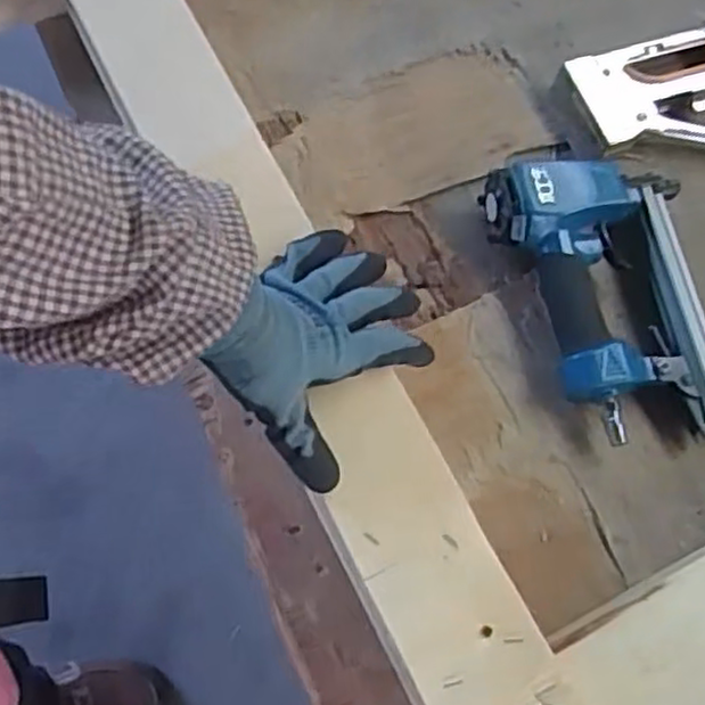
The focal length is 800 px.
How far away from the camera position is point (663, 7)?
2.190 feet

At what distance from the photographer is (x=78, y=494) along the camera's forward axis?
1.126 metres

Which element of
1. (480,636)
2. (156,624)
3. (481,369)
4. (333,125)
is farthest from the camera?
(156,624)

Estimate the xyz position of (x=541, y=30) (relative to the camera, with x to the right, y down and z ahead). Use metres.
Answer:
(0.154, -0.263, 0.654)

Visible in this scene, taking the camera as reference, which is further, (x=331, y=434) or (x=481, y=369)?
(x=481, y=369)

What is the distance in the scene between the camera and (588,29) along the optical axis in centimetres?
65.9

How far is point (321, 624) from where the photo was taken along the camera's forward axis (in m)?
0.483

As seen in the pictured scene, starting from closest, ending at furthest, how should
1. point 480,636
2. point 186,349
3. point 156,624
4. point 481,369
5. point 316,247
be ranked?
point 186,349 < point 480,636 < point 316,247 < point 481,369 < point 156,624

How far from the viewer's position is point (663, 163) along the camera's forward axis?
0.607m

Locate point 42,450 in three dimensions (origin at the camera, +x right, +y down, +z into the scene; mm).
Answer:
(-435, 138, 1135)

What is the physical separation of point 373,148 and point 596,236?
0.582 feet

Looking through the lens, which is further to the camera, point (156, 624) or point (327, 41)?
point (156, 624)

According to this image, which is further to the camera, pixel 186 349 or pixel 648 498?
pixel 648 498

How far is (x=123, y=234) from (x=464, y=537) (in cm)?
24.3

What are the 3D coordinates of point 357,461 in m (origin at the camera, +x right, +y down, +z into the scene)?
(0.003, 0.061, 0.447)

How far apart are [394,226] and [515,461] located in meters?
0.193

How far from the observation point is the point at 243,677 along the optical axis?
3.364 ft

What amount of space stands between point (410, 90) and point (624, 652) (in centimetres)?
43.5

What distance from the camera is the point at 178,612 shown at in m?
1.071

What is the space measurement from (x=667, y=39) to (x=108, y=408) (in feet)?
2.791

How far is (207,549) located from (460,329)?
0.675 meters

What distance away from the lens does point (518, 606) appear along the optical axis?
0.422 m

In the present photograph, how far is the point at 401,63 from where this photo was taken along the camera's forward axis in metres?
0.642
